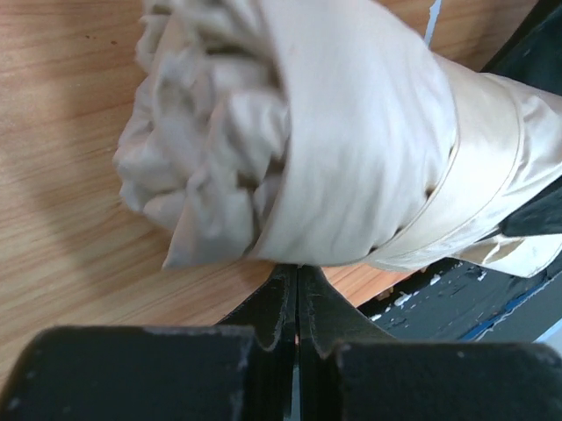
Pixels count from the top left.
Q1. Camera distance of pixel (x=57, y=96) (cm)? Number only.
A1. 10.2

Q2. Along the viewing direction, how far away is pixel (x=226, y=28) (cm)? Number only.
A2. 8.4

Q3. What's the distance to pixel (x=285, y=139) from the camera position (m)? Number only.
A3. 0.081

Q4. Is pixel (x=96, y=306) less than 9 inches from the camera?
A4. Yep

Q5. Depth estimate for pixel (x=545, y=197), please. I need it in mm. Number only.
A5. 101

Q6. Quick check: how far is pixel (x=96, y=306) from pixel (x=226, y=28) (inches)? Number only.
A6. 3.7

